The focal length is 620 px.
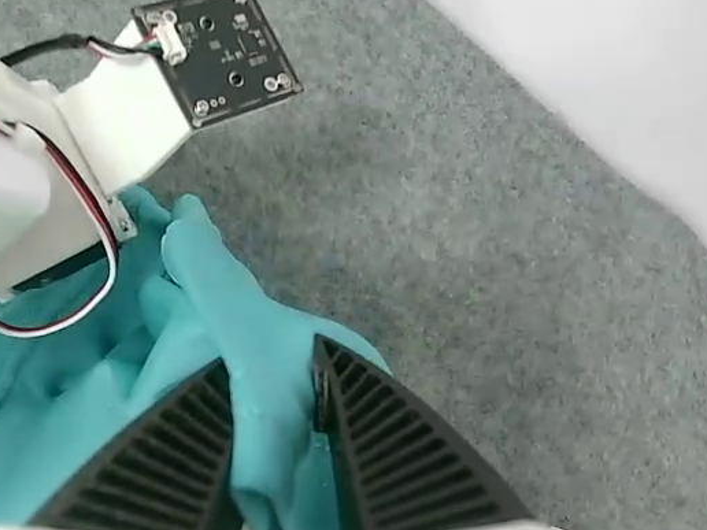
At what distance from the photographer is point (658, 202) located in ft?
1.34

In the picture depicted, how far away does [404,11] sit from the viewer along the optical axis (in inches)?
14.80

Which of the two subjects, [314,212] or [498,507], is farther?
[314,212]

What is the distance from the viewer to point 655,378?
385mm

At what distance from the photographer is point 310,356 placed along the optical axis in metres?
0.13

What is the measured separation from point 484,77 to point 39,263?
28.7cm

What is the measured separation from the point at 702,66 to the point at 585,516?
0.821 feet

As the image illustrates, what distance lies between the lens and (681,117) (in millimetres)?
367

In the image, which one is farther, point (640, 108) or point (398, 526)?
point (640, 108)

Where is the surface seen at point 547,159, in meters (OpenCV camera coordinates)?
(0.120, -0.066, 0.390)

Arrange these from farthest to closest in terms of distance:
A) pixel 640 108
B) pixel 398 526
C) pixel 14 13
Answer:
pixel 640 108, pixel 14 13, pixel 398 526

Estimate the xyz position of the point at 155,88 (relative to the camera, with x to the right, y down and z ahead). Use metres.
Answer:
(-0.061, -0.054, 0.187)

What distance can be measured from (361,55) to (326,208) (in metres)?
0.10

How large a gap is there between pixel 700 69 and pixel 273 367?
0.32 metres

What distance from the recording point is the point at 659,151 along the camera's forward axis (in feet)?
1.28

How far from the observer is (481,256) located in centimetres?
36.2

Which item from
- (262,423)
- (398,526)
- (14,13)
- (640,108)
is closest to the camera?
(398,526)

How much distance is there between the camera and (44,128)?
191mm

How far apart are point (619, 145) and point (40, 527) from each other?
0.39 meters

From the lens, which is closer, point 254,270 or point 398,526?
point 398,526

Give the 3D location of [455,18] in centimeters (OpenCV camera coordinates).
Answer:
(6.3, -15.2, 38.2)

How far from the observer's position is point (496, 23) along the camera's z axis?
1.239ft

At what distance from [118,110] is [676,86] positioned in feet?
1.00
